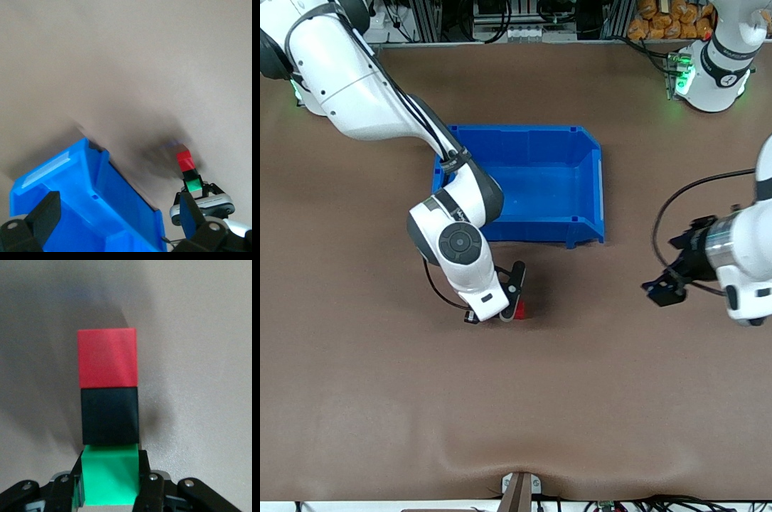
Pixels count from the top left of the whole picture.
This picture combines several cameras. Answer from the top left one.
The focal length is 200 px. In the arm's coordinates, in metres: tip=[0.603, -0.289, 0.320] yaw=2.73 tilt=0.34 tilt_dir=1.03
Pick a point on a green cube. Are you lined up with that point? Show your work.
Green cube: pixel (193, 184)
Spot straight below the gripper: (134, 97)
Error right in the picture: about 0.133 m
Error up in the picture: about -0.186 m
Picture right, in the arm's axes = (cos(yaw), sin(yaw)) = (cos(2.73), sin(2.73)) = (-0.916, 0.400)
Picture up, in the arm's axes = (-sin(yaw), cos(yaw)) = (-0.400, -0.916)
Move = error right * picture right + error up * picture up = 0.133 * (-0.916, 0.400) + (-0.186) * (-0.400, -0.916) = (-0.047, 0.224) m
Goal = tip + move = (0.603, -0.289) + (-0.047, 0.224) = (0.556, -0.065) m
Length of the move = sqrt((-0.047)^2 + 0.224^2) = 0.229 m
Lined up (within 0.02 m)? 0.229 >= 0.02, so no
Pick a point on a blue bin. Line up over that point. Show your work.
Blue bin: pixel (85, 159)
Spot straight below the gripper: (134, 97)
Error right in the picture: about -0.095 m
Error up in the picture: about -0.096 m
Picture right, in the arm's axes = (cos(yaw), sin(yaw)) = (cos(2.73), sin(2.73)) = (-0.916, 0.400)
Picture up, in the arm's axes = (-sin(yaw), cos(yaw)) = (-0.400, -0.916)
Move = error right * picture right + error up * picture up = -0.095 * (-0.916, 0.400) + (-0.096) * (-0.400, -0.916) = (0.125, 0.050) m
Goal = tip + move = (0.603, -0.289) + (0.125, 0.050) = (0.728, -0.239) m
Length of the move = sqrt(0.125^2 + 0.050^2) = 0.135 m
Already lined up (within 0.02 m)? 0.135 >= 0.02, so no
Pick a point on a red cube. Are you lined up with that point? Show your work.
Red cube: pixel (184, 159)
Spot straight below the gripper: (134, 97)
Error right in the picture: about 0.115 m
Error up in the picture: about -0.139 m
Picture right, in the arm's axes = (cos(yaw), sin(yaw)) = (cos(2.73), sin(2.73)) = (-0.916, 0.400)
Picture up, in the arm's axes = (-sin(yaw), cos(yaw)) = (-0.400, -0.916)
Move = error right * picture right + error up * picture up = 0.115 * (-0.916, 0.400) + (-0.139) * (-0.400, -0.916) = (-0.050, 0.173) m
Goal = tip + move = (0.603, -0.289) + (-0.050, 0.173) = (0.553, -0.116) m
Length of the move = sqrt((-0.050)^2 + 0.173^2) = 0.180 m
Lined up (within 0.02 m)? 0.180 >= 0.02, so no
